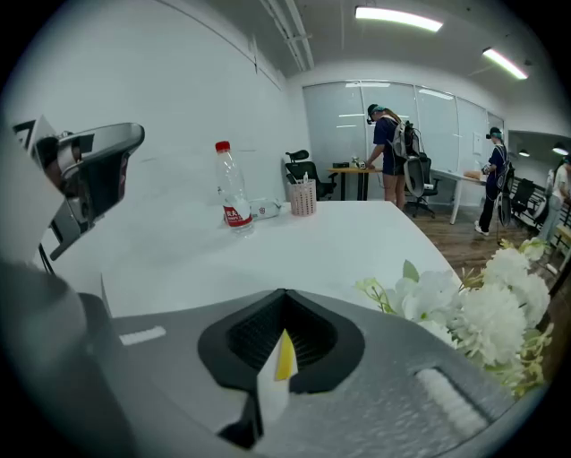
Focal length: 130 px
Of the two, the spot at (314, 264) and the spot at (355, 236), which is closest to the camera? The spot at (314, 264)
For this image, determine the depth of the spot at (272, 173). 1.545 metres
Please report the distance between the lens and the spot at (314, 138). 2.247 metres
